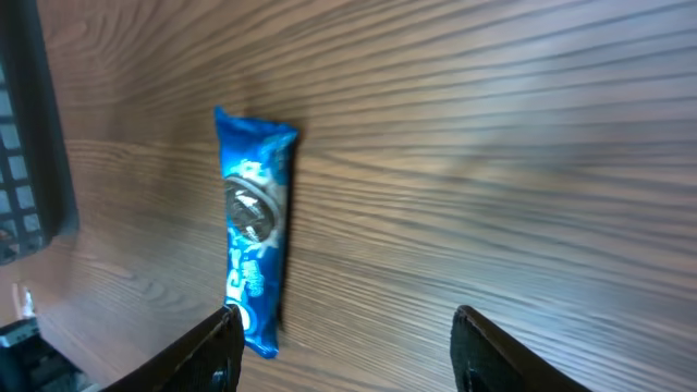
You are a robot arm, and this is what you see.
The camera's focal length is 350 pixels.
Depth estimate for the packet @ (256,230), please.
~0.240 m
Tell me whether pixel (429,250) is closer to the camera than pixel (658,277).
No
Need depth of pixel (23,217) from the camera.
~0.418 m
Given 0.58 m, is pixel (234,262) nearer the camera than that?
Yes
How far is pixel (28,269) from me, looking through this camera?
~0.679 m
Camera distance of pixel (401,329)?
~0.235 m
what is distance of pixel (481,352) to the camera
~0.074 m
